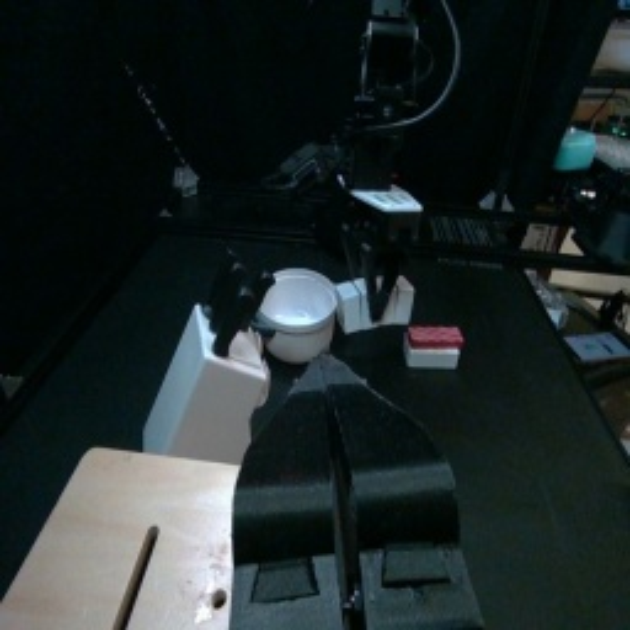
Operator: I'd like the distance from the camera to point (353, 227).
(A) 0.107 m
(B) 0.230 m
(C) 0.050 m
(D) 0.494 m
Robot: D
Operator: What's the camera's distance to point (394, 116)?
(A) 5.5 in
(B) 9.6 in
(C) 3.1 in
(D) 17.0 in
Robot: D
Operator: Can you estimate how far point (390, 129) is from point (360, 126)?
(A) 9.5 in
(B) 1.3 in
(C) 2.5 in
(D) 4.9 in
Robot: B
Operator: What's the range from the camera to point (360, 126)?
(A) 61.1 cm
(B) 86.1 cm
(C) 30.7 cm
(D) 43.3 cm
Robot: D
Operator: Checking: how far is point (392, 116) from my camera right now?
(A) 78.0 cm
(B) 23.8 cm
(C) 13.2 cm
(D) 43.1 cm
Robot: D
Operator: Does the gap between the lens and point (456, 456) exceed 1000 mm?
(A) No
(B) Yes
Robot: A
